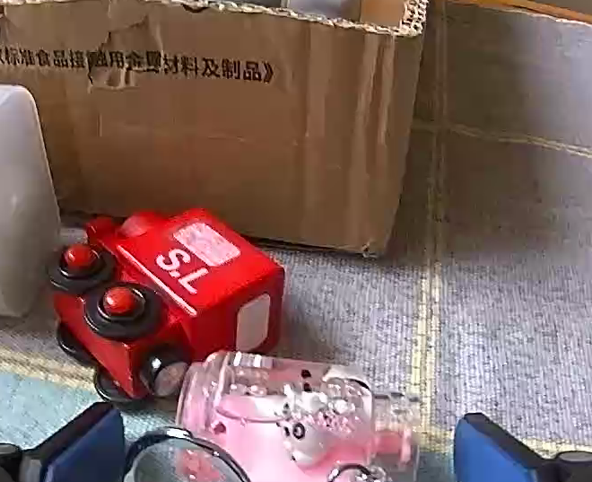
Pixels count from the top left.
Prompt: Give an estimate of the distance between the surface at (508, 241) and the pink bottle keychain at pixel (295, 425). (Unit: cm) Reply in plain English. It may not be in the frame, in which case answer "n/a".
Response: Somewhere around 13.7 centimeters.

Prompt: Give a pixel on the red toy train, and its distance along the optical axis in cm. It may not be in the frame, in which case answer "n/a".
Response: (169, 300), 17.0 centimeters

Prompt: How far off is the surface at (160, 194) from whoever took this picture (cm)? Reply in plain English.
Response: Looks like 21.0 centimeters.

